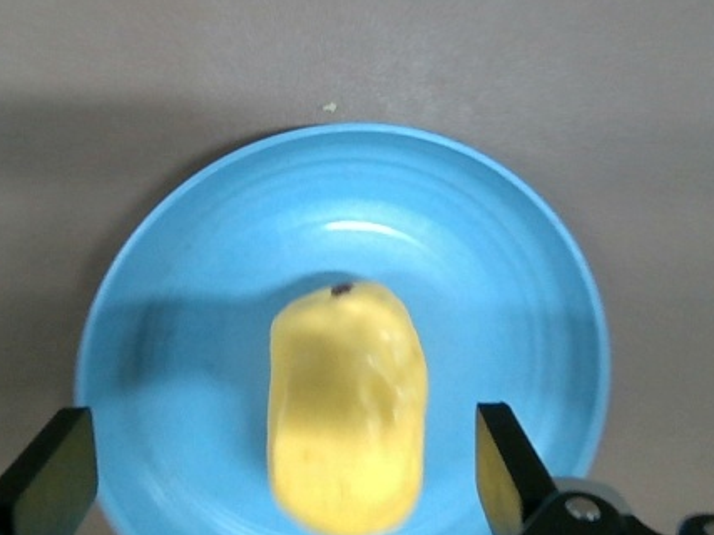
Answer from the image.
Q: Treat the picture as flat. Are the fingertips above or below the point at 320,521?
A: above
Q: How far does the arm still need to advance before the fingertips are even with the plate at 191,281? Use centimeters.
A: 7.6 cm
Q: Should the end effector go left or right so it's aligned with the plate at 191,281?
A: left
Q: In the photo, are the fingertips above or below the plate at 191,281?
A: below
